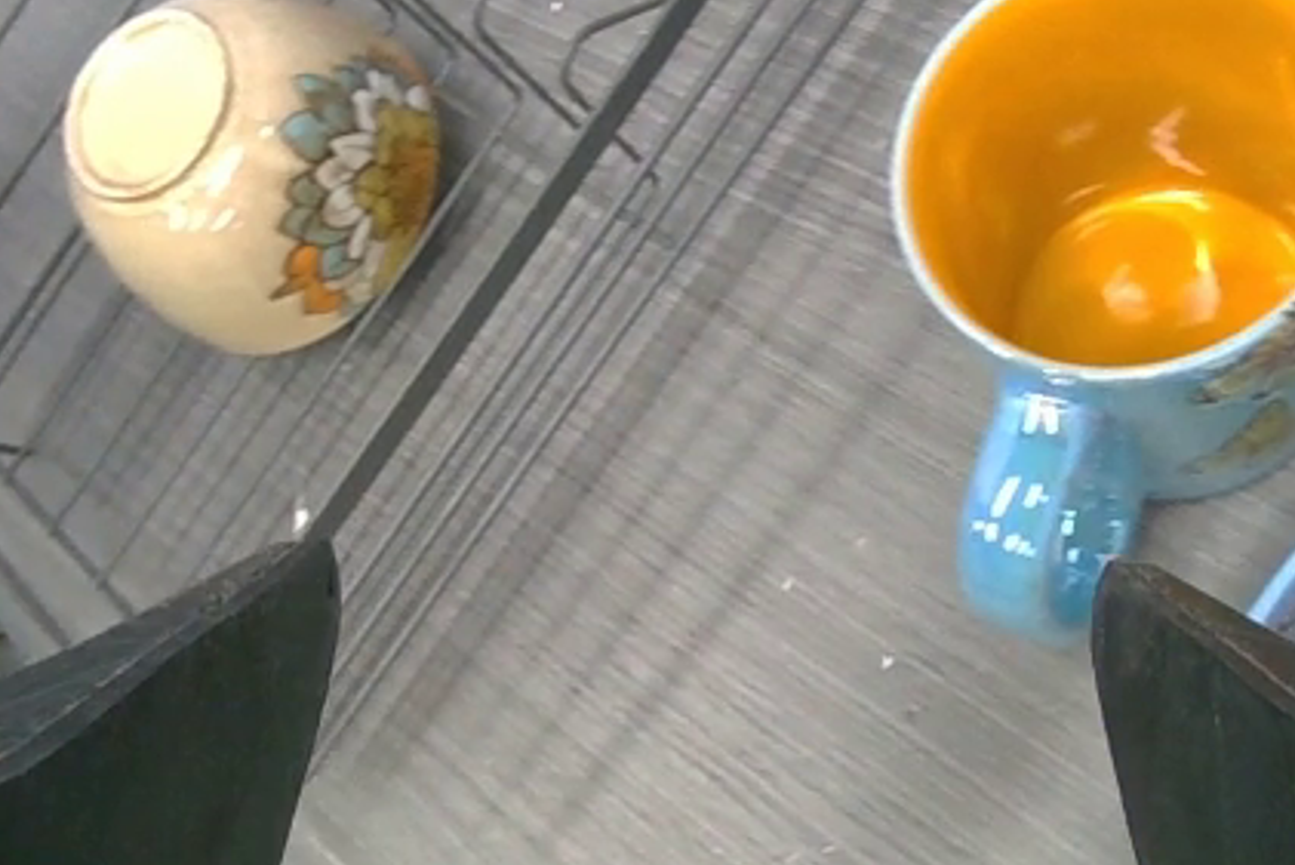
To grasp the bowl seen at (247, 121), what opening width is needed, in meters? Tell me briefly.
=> About 0.108 m across.
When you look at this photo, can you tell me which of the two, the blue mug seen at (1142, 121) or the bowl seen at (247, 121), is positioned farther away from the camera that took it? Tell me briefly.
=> The bowl is further away.
